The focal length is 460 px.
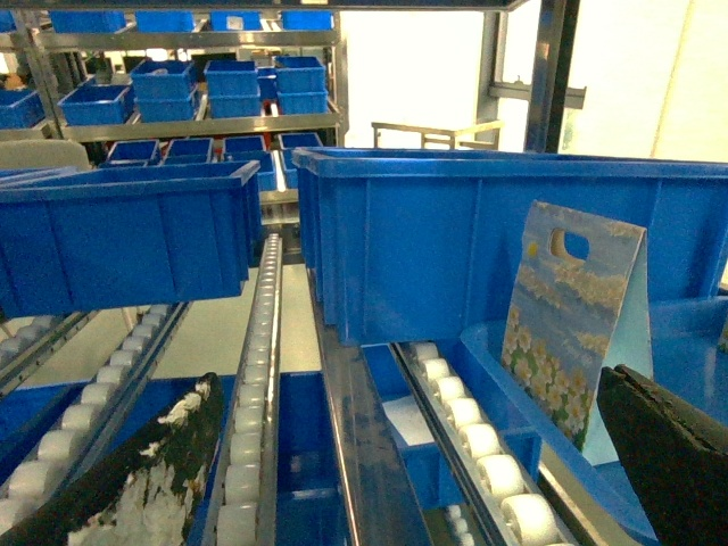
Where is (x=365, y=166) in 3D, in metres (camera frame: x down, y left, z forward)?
(-0.093, 0.007, 0.367)

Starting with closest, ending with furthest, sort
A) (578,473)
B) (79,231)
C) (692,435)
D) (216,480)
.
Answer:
(692,435), (578,473), (216,480), (79,231)

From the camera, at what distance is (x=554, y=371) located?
12.42 inches

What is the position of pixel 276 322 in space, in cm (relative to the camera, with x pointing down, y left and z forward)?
(5.3, 12.8, 60.2)

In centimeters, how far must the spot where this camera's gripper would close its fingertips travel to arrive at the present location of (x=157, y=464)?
5.2

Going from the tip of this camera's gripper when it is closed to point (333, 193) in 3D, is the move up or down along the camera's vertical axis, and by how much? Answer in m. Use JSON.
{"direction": "up", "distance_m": 0.096}

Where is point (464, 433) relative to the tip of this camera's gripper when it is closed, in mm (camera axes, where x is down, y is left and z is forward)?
(91, -59, 239)

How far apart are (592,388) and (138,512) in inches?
10.50

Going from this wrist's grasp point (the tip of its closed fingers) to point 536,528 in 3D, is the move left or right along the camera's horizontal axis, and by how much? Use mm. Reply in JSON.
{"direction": "right", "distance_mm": 82}

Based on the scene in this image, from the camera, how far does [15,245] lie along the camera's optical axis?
0.563 m

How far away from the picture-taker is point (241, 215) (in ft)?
2.140

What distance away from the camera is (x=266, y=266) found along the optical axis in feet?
2.615

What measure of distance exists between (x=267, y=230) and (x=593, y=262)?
2.767ft

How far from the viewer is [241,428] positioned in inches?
14.45

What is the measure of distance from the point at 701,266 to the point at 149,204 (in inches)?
26.15

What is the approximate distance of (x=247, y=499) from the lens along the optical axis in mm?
295

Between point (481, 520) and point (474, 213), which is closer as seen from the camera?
point (481, 520)

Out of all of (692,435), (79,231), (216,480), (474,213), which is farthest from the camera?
(79,231)

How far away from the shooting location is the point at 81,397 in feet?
1.357

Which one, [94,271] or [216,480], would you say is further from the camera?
[94,271]

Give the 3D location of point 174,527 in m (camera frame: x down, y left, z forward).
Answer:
(0.044, 0.035, 0.080)

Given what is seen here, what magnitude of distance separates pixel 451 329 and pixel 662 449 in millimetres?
367

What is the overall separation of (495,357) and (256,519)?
0.237 metres

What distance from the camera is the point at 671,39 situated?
135.3 centimetres

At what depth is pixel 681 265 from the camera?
503 mm

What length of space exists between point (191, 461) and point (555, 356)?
0.280 metres

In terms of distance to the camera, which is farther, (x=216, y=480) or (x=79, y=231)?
(x=79, y=231)
